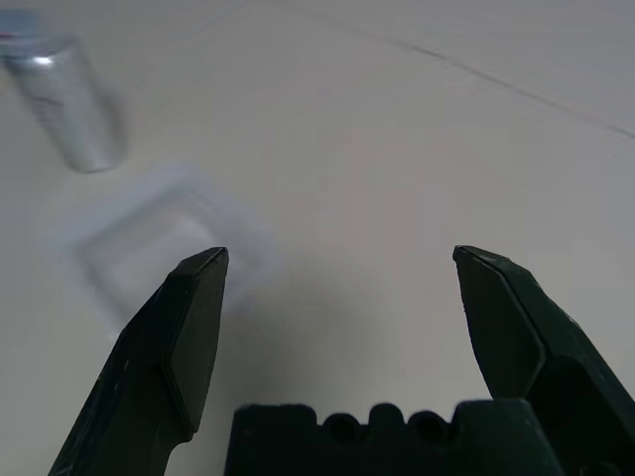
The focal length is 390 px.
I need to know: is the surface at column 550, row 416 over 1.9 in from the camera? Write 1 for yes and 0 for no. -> 1
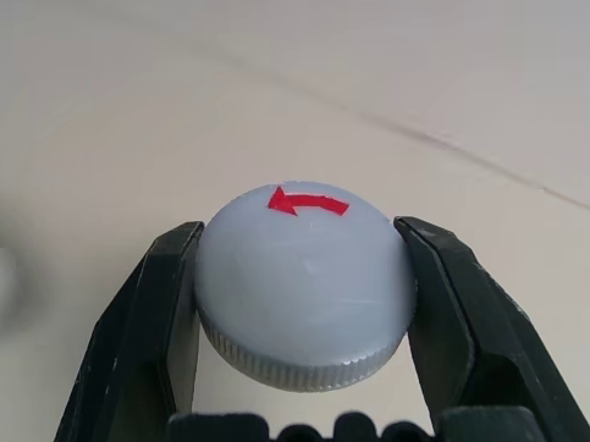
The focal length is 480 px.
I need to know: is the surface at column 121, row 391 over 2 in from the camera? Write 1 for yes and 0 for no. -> 1
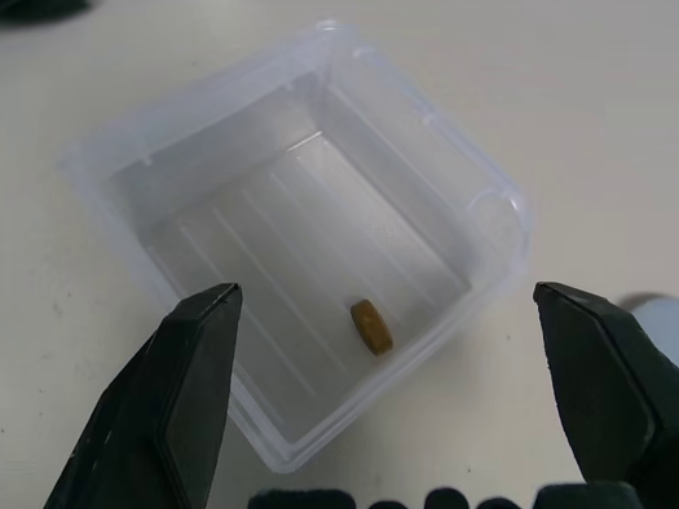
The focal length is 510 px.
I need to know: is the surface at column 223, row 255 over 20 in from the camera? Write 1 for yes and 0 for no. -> 0
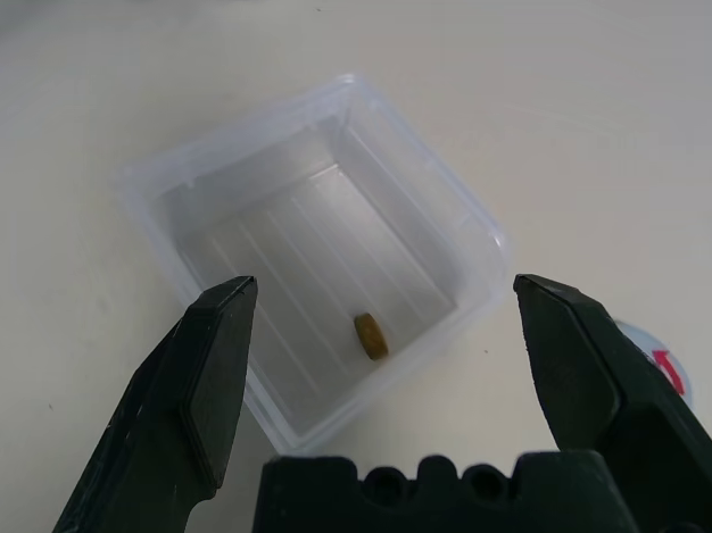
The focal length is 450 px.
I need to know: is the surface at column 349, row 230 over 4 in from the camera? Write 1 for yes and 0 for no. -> 1
